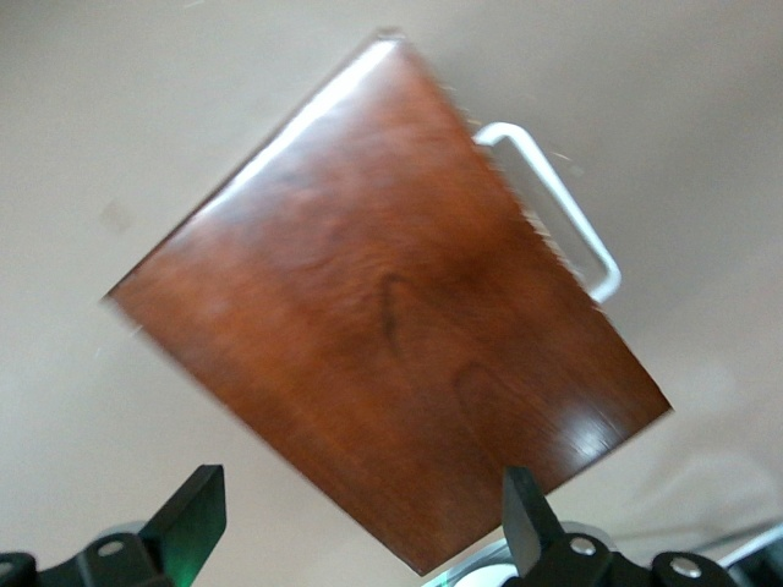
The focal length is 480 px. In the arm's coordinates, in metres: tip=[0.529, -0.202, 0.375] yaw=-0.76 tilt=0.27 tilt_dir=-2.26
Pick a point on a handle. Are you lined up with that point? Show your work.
Handle: at (509, 133)
Going straight down, the gripper lands at: (374, 301)
Gap right in the picture ≈ 0.139 m
Gap up in the picture ≈ 0.102 m
Picture right, in the arm's axes = (cos(yaw), sin(yaw)) = (cos(-0.76), sin(-0.76)) = (0.725, -0.689)
Picture up, in the arm's axes = (-sin(yaw), cos(yaw)) = (0.689, 0.725)
Move = gap right · picture right + gap up · picture up = 0.139 · (0.725, -0.689) + 0.102 · (0.689, 0.725) = (0.171, -0.022) m
New position = tip + move = (0.529, -0.202) + (0.171, -0.022) = (0.700, -0.224) m
Distance to move = √(0.171² + (-0.022)²) = 0.172 m
Lined up (within 0.02 m)? 0.172 ≥ 0.02, so no
